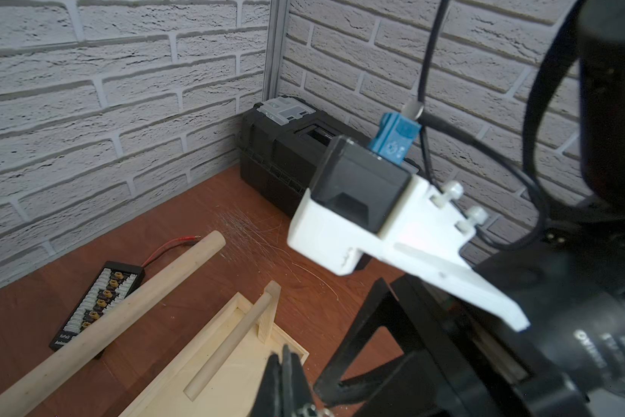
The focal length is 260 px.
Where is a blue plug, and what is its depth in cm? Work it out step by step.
Pixel: (395, 138)
Opposite edges: (379, 129), (411, 146)
Size in the image = sqrt((411 - 379)**2 + (146 - 129)**2) = 36 px
Actual size ~ 1.4 cm
Distance = focal length * actual size / size in the image = 260 * 1.4 / 36 = 10.1 cm
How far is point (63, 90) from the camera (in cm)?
38.8
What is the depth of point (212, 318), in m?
0.407
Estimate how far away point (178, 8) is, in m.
0.455
